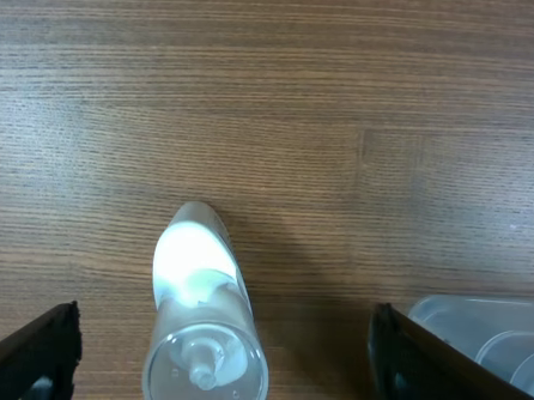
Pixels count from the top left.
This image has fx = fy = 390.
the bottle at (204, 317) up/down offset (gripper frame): up 0.3 centimeters
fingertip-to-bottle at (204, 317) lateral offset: left 0.4 centimeters
